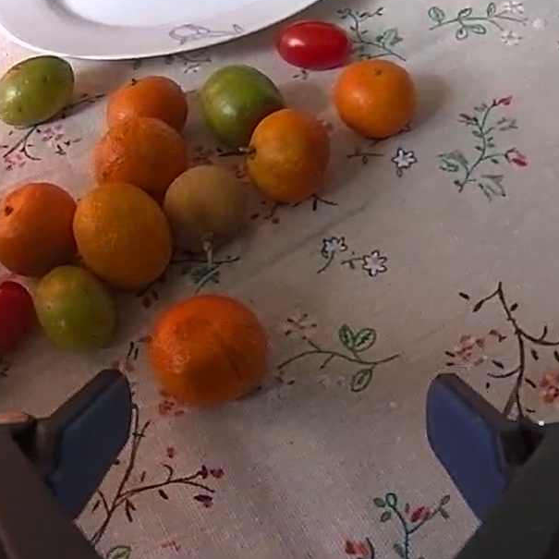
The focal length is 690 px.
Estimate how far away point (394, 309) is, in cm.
21.2
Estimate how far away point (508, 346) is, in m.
0.200
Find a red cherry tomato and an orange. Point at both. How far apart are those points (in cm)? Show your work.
Red cherry tomato: pixel (310, 45), depth: about 27.5 cm
Orange: pixel (207, 346), depth: about 18.3 cm
Difference across the image: about 11.0 cm
Depth difference = 27.5 - 18.3 = 9.2 cm
Straight-line distance = sqrt(difference across the image^2 + depth difference^2) = sqrt(11.0^2 + 9.2^2) = 14.3 cm
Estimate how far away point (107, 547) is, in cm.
16.9
